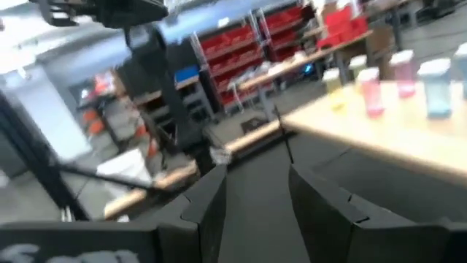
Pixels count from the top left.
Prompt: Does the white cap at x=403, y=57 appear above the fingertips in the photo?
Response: Yes.

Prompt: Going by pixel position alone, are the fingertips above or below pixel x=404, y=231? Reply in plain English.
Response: The fingertips appear above pixel x=404, y=231 in the frame.

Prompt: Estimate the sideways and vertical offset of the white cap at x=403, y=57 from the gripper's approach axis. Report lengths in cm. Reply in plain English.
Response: The sideways and vertical offset from the gripper's axis to the white cap at x=403, y=57 is 24.0 centimeters to the right and 3.9 centimeters up.

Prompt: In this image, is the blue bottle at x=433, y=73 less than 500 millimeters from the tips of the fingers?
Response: Yes.

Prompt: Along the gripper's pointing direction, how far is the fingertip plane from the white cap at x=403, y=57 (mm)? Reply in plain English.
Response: Along where the gripper points, the separation between its tips and the white cap at x=403, y=57 is 270 millimeters.

